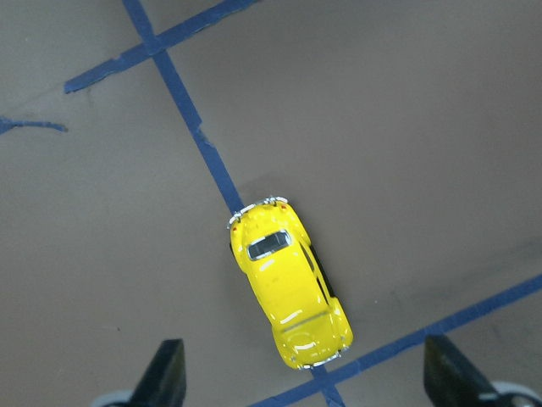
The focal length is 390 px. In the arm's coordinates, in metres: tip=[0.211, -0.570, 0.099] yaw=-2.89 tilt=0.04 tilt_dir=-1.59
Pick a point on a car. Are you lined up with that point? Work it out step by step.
Car: pixel (273, 252)
Where the gripper would land: (292, 294)
Gap right in the image ≈ -0.010 m
Gap up in the image ≈ 0.024 m
Image right, in the arm's axes = (cos(yaw), sin(yaw)) = (cos(-2.89), sin(-2.89)) = (-0.969, -0.249)
Image up, in the arm's axes = (-sin(yaw), cos(yaw)) = (0.249, -0.969)
Move = gap right · image right + gap up · image up = -0.010 · (-0.969, -0.249) + 0.024 · (0.249, -0.969) = (0.016, -0.021) m
Goal = tip + move = (0.211, -0.570) + (0.016, -0.021) = (0.227, -0.591) m
Length of the move = √(0.016² + (-0.021)²) = 0.026 m
Lined up (within 0.02 m)? 0.026 ≥ 0.02, so no
